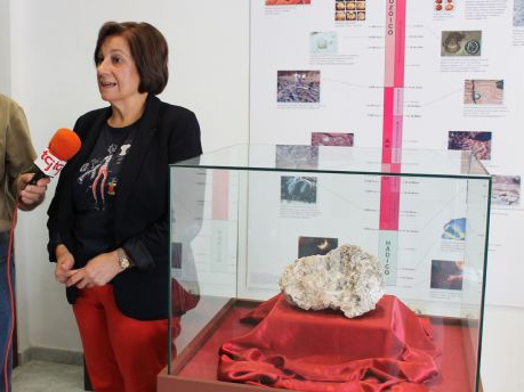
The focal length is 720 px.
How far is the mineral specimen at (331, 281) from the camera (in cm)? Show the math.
Edges: (279, 281), (383, 281)
True size ~ 23.4 cm
Apparent size = 383 - 279 = 104 px
Distance = focal length * true size / apparent size = 720 * 23.4 / 104 = 162.0 cm
